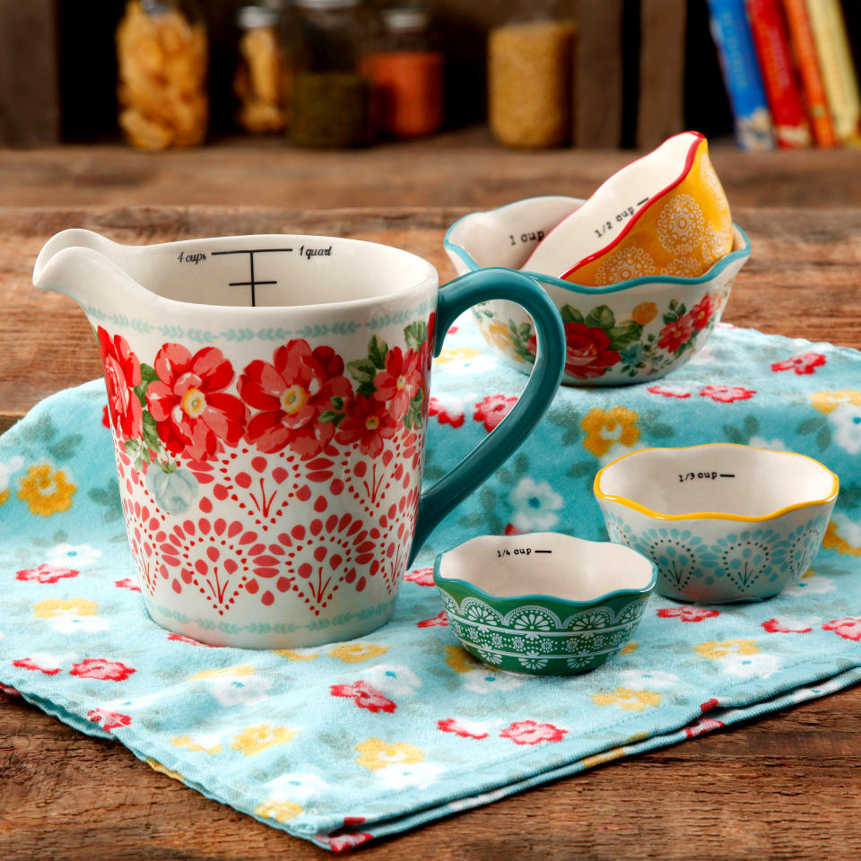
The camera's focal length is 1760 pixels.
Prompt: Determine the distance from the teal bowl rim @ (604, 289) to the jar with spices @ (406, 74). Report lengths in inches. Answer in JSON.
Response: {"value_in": 35.9}

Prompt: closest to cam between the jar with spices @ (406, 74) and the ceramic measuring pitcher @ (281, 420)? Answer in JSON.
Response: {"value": "ceramic measuring pitcher"}

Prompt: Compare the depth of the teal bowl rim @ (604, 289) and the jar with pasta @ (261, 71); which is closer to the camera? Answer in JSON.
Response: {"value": "teal bowl rim"}

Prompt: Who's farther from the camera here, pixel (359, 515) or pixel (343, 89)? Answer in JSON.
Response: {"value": "pixel (343, 89)"}

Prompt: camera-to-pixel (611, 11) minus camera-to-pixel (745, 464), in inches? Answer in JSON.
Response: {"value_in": 29.9}

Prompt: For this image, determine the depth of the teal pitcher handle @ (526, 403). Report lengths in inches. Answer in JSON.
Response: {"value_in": 27.2}

